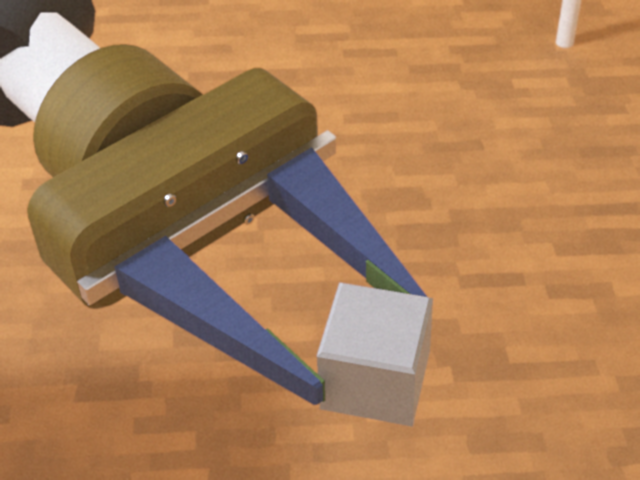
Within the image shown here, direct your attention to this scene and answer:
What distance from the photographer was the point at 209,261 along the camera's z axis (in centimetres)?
149.5

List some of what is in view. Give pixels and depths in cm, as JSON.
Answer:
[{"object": "cube", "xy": [375, 353], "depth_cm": 38.0}]

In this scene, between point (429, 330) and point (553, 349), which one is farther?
point (553, 349)

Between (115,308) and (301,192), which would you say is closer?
(301,192)

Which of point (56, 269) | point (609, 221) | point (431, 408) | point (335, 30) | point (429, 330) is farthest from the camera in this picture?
point (335, 30)

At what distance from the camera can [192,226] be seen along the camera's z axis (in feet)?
1.440

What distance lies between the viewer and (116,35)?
190.9cm

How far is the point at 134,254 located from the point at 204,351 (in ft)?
3.140

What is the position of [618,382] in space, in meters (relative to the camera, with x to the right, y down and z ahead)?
(0.346, 0.165, 1.344)

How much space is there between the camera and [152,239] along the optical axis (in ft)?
1.424

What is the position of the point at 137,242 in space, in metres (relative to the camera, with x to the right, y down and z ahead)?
(-0.068, 0.001, 0.432)

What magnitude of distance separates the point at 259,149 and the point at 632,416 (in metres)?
0.963

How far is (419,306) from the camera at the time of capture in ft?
1.288

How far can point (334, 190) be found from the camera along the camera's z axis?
445 millimetres

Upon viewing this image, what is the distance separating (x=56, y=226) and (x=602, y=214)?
1.248 meters

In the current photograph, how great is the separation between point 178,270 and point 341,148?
1.272 metres

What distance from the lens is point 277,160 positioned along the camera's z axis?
46.2 centimetres

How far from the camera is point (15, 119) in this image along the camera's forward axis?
1.706 ft
